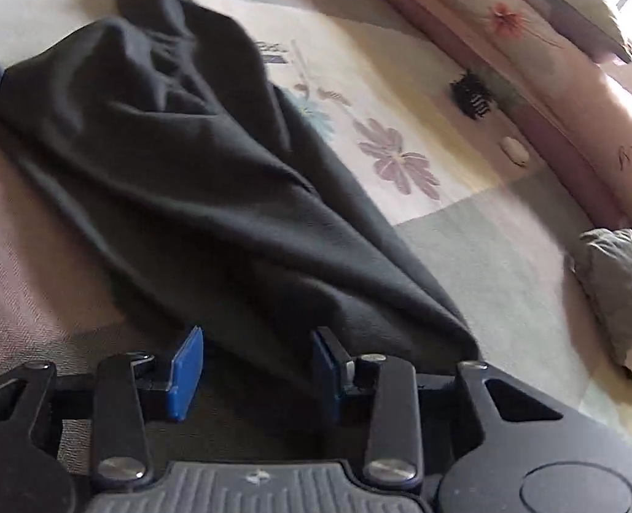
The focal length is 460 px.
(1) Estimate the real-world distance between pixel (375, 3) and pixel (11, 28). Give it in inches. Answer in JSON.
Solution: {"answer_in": 28.4}
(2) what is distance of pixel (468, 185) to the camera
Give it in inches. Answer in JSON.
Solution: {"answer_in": 19.5}
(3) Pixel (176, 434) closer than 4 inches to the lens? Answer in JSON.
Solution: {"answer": false}
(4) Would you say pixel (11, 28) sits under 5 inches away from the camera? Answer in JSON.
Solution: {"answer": false}
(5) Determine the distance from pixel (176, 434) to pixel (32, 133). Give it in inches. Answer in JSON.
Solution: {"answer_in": 7.1}
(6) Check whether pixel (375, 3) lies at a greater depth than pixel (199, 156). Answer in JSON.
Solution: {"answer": true}
